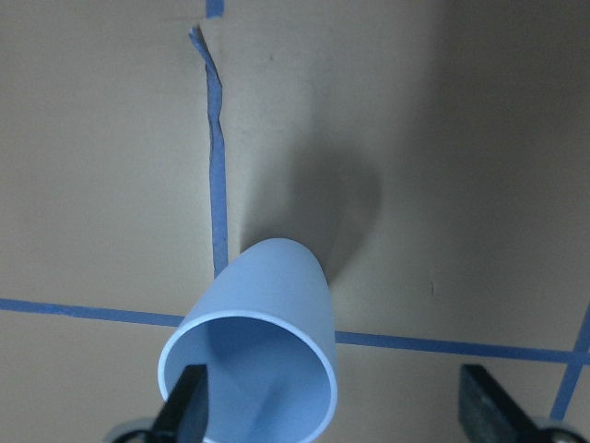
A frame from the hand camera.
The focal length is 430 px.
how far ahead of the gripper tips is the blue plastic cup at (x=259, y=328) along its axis 9 centimetres.
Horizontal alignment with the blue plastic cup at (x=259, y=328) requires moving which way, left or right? Left.
